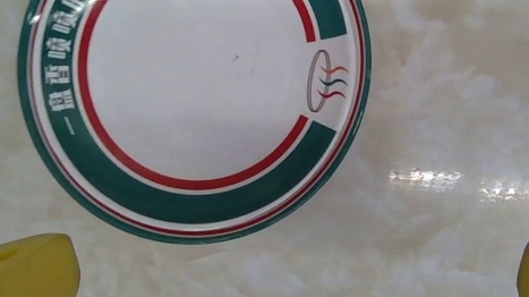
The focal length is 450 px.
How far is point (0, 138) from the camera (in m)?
0.282
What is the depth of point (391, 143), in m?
0.267
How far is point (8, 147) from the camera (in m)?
0.281
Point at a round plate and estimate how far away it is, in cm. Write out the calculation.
Pixel: (194, 42)
Endpoints: (18, 64), (369, 64)
Apparent size = 369 − 18 = 351 px
Real size ≈ 19.7 cm
Distance = focal length × real size ÷ apparent size = 450 × 19.7 ÷ 351 = 25.3 cm
